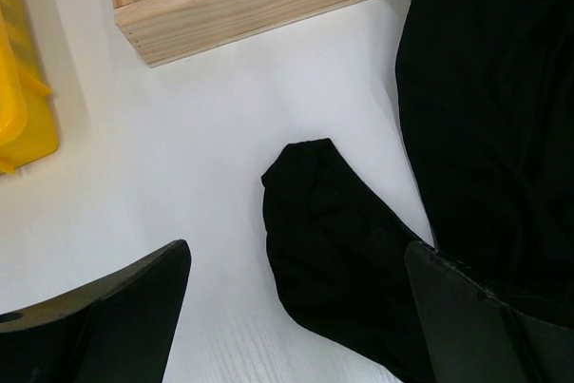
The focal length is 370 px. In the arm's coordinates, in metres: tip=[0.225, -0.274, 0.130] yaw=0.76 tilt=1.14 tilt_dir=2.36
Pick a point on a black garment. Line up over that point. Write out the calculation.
Black garment: at (336, 242)
Going straight down, the gripper lands at: (313, 276)
Gap right in the image ~ 0.016 m
Gap up in the image ~ 0.023 m
Image right, in the arm's axes = (cos(yaw), sin(yaw)) = (cos(0.76), sin(0.76)) = (0.725, 0.689)
Image up, in the arm's axes = (-sin(yaw), cos(yaw)) = (-0.689, 0.725)
Move = gap right * image right + gap up * image up = 0.016 * (0.725, 0.689) + 0.023 * (-0.689, 0.725) = (-0.004, 0.028) m
Goal = tip + move = (0.225, -0.274) + (-0.004, 0.028) = (0.221, -0.246) m
Distance to move = sqrt((-0.004)**2 + 0.028**2) = 0.028 m
Lined up already (within 0.02 m)? 0.028 >= 0.02, so no
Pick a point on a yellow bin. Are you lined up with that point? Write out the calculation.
Yellow bin: at (28, 138)
Going straight down, the gripper lands at: (313, 276)
Gap right in the image ~ -0.215 m
Gap up in the image ~ 0.100 m
Image right, in the arm's axes = (cos(yaw), sin(yaw)) = (cos(0.76), sin(0.76)) = (0.725, 0.689)
Image up, in the arm's axes = (-sin(yaw), cos(yaw)) = (-0.689, 0.725)
Move = gap right * image right + gap up * image up = -0.215 * (0.725, 0.689) + 0.100 * (-0.689, 0.725) = (-0.225, -0.076) m
Goal = tip + move = (0.225, -0.274) + (-0.225, -0.076) = (0.000, -0.350) m
Distance to move = sqrt((-0.225)**2 + (-0.076)**2) = 0.237 m
Lined up (within 0.02 m)? 0.237 >= 0.02, so no
